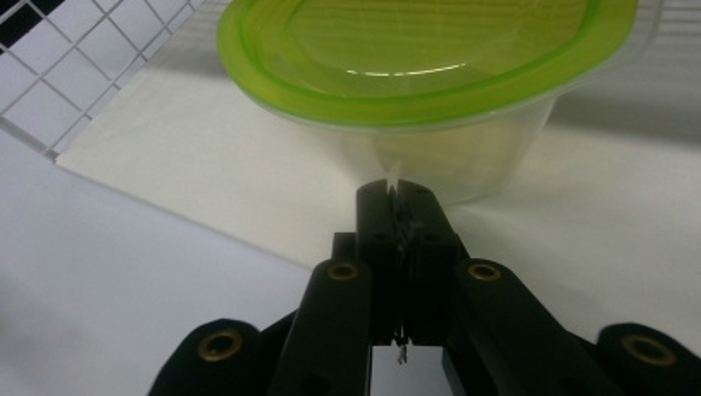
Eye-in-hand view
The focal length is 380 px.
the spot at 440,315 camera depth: 7.6 cm
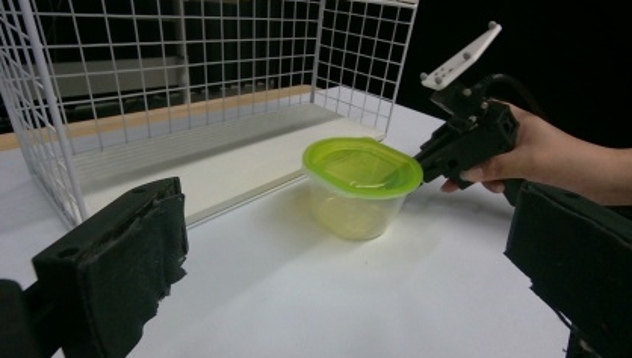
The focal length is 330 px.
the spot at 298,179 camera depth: 37.2 cm
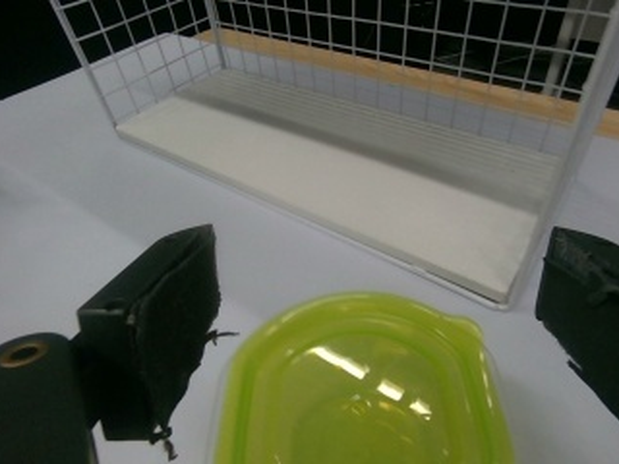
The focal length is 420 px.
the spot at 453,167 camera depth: 32.6 cm
